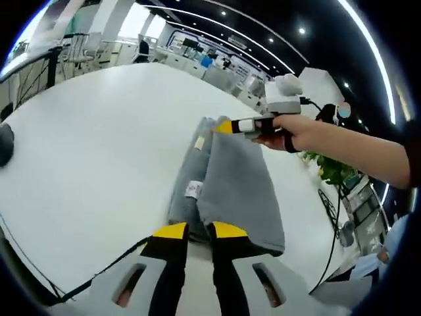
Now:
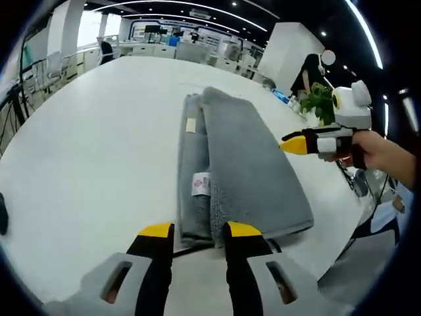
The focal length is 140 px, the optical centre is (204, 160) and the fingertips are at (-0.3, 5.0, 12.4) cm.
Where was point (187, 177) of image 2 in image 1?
[184, 182]
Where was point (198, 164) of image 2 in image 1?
[196, 174]
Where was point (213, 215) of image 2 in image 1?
[197, 215]
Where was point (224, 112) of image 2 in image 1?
[230, 140]
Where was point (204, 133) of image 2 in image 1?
[208, 152]
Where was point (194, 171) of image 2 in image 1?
[191, 179]
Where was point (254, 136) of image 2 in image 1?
[250, 167]
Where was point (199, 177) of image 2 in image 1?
[194, 184]
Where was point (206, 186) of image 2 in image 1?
[197, 192]
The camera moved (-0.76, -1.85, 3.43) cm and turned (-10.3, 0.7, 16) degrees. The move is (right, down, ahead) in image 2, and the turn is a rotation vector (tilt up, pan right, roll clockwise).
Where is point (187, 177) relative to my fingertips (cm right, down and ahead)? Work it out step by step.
Match in image 1: (184, 182)
Lens distortion: small
With the camera's turn undone = (184, 182) rotated by (10.3, -0.7, -16) degrees = (186, 162)
Disparity in y = 162 - 177 = -15 px
Pixels from centre = 162 - 160 = 2 px
Depth = (focal length * move down - pixels from centre * move ahead) / disparity = (140 * (-1.85) - 2 * 3.43) / (-15) = (-259 - 6.86) / (-15) = -265.86 / (-15) = 17.7 cm
Right of the camera = (x - centre x) * depth / focal length = (187 - 204) * 17.7 / 140 = -2.1 cm
Down from the camera = (y - centre y) * depth / focal length = (177 - 160) * 17.7 / 140 = 2.1 cm
Offset = (right, down, depth) - fingertips = (-2.1, 2.1, 17.7) - (-0.3, 5.0, 12.4) = (-1.8, -2.9, 5.3) cm
Between the fingers? no
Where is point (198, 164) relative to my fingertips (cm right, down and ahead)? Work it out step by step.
Match in image 1: (196, 174)
Lens distortion: small
With the camera's turn undone = (196, 174) rotated by (10.3, -0.7, -16) degrees = (195, 151)
Disparity in y = 151 - 164 = -13 px
Pixels from centre = 151 - 160 = -9 px
Depth = (focal length * move down - pixels from centre * move ahead) / disparity = (140 * (-1.85) - (-9) * 3.43) / (-13) = (-259 - (-30.87)) / (-13) = -228.13 / (-13) = 17.5 cm
Right of the camera = (x - centre x) * depth / focal length = (198 - 204) * 17.5 / 140 = -0.8 cm
Down from the camera = (y - centre y) * depth / focal length = (164 - 160) * 17.5 / 140 = 0.5 cm
Offset = (right, down, depth) - fingertips = (-0.8, 0.5, 17.5) - (-0.3, 5.0, 12.4) = (-0.5, -4.5, 5.1) cm
Between the fingers? no
